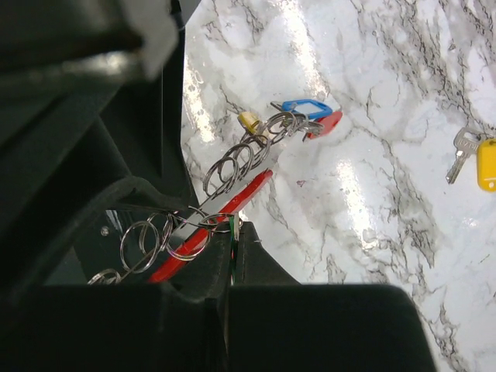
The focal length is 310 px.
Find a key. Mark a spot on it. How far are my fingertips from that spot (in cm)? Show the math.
Where the fingertips would meet: at (237, 228), depth ~ 14.9 cm
Key: at (467, 141), depth ~ 28.1 cm
Forward = object depth - fingertip depth = 28.1 - 14.9 = 13.2 cm
Right of the fingertips ~ 20.9 cm
Down from the fingertips ~ -6.3 cm
Total distance = sqrt(forward**2 + right**2 + down**2) = sqrt(13.2**2 + 20.9**2 + (-6.3)**2) = 25.5 cm
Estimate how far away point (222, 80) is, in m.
0.304
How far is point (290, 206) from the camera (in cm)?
31.1
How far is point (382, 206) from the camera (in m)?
0.299
